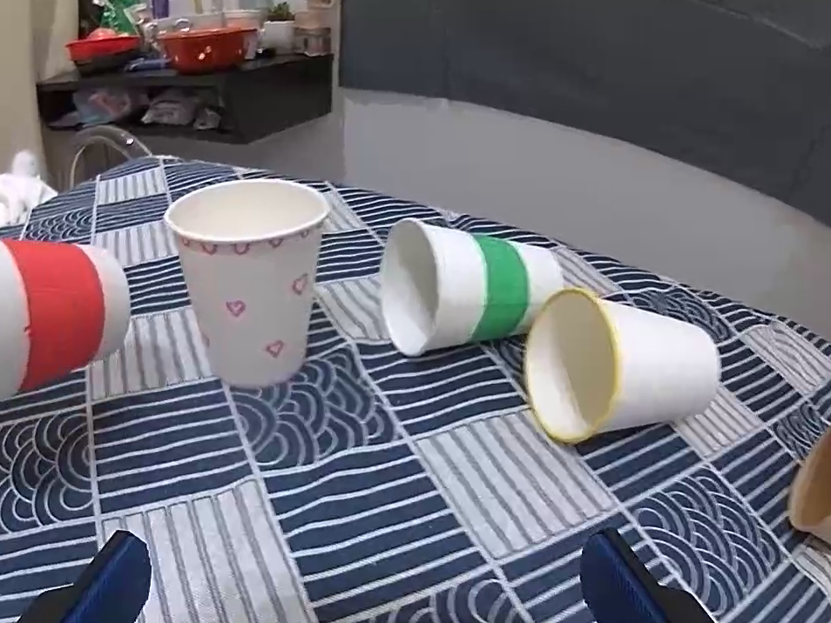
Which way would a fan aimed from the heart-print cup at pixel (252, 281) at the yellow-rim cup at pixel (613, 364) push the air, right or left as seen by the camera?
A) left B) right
B) right

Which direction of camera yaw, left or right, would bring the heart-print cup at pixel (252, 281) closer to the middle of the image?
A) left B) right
A) left

